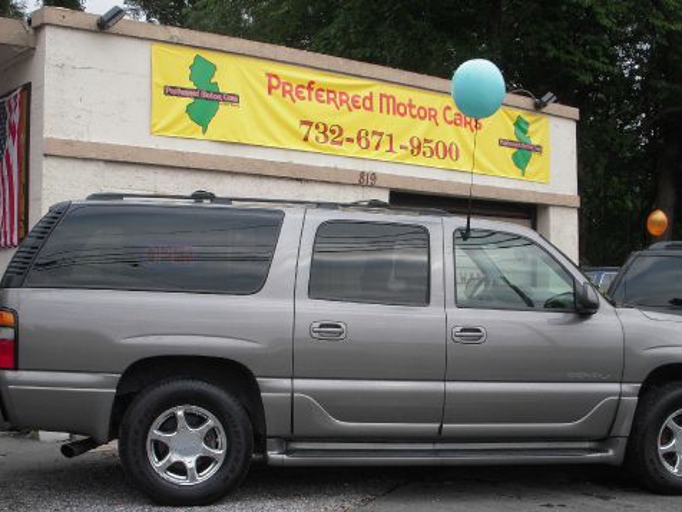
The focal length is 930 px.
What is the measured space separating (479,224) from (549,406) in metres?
1.31

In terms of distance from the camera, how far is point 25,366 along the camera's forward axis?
5.52 metres

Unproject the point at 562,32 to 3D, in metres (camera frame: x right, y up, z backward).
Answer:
(5.03, 5.08, -21.14)

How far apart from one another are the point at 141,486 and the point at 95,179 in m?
4.69

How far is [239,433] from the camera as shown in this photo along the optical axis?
5623 millimetres

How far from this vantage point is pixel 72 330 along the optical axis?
18.2 feet

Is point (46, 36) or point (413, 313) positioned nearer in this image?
point (413, 313)

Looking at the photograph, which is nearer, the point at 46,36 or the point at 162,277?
the point at 162,277

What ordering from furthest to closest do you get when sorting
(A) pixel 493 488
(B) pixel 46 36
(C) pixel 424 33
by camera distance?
(C) pixel 424 33
(B) pixel 46 36
(A) pixel 493 488

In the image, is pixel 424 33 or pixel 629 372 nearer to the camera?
pixel 629 372

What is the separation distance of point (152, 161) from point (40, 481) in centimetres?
429

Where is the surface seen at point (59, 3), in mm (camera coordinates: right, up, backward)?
(-9955, 8914, -33132)

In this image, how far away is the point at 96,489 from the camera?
240 inches

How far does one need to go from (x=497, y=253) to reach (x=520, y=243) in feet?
0.72

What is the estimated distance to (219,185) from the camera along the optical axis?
411 inches

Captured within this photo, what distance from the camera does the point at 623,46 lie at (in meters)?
24.2

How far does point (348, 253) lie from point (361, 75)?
242 inches

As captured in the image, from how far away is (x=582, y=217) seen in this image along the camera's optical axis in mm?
25026

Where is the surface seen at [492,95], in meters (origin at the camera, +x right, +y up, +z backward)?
(1.42, 1.51, -8.74)

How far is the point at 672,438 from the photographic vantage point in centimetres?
636

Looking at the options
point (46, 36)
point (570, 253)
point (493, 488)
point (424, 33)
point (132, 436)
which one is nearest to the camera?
point (132, 436)

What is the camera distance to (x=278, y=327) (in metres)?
5.71

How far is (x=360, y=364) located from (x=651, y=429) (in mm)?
2095
